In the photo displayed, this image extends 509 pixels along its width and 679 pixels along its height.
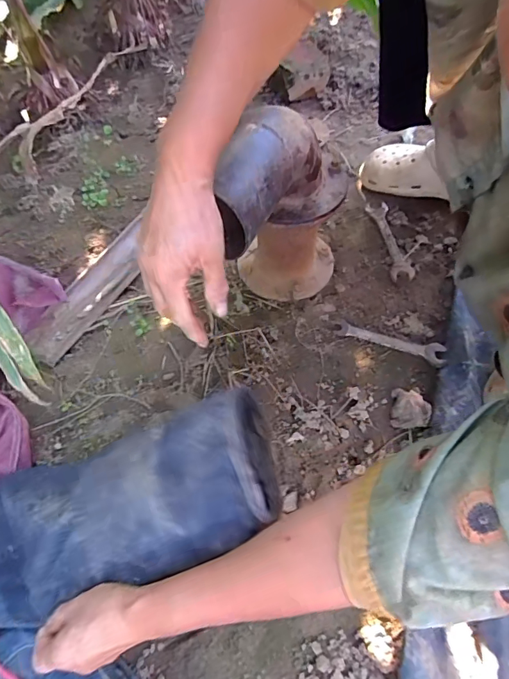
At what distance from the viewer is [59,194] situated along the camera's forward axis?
79.7 centimetres

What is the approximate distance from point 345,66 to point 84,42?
63.7 centimetres

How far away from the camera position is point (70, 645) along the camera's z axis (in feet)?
1.206

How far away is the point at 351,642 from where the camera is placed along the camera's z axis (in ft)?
1.477

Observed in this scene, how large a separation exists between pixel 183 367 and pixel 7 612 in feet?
1.066

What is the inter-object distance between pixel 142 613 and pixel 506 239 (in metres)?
0.385

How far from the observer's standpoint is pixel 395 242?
2.357 ft

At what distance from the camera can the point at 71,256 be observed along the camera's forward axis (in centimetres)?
72.3

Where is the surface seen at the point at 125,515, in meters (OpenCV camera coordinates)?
(-0.112, 0.153, 0.383)

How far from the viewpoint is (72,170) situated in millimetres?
855

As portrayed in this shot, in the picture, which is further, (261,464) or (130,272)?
(130,272)

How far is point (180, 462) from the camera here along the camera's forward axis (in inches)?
14.47

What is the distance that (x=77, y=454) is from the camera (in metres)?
0.559

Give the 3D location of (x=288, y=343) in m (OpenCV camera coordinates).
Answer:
(0.048, 0.006, 0.633)

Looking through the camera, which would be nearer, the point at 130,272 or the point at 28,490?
the point at 28,490

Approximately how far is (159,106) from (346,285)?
0.595 metres

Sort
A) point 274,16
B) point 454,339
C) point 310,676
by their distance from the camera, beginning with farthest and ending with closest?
point 454,339 → point 310,676 → point 274,16

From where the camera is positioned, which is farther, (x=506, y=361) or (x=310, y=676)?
(x=310, y=676)

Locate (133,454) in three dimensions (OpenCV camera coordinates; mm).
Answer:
(-112, 106, 408)

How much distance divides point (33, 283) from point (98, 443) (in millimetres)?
240

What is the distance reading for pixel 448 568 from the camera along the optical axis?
26.2cm

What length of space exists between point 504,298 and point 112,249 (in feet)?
1.895

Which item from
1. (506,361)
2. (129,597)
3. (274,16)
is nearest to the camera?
(506,361)
